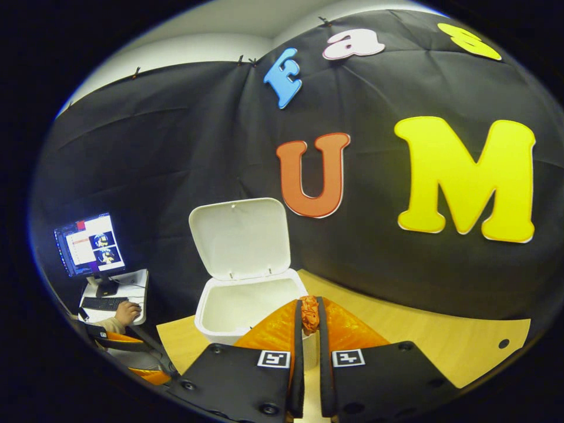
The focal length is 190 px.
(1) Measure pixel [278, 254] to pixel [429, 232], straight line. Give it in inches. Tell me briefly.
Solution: Approximately 14.0 inches.
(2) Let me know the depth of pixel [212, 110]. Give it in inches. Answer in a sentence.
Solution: That's 34.3 inches.
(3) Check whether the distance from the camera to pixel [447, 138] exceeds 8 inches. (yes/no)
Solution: yes
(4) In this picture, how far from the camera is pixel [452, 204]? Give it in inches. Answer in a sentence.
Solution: The depth is 10.9 inches.
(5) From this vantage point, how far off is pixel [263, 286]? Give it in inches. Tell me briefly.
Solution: Estimated at 15.9 inches.
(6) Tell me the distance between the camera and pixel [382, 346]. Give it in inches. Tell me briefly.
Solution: 2.1 inches, roughly.
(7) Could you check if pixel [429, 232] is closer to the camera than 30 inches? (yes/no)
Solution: yes
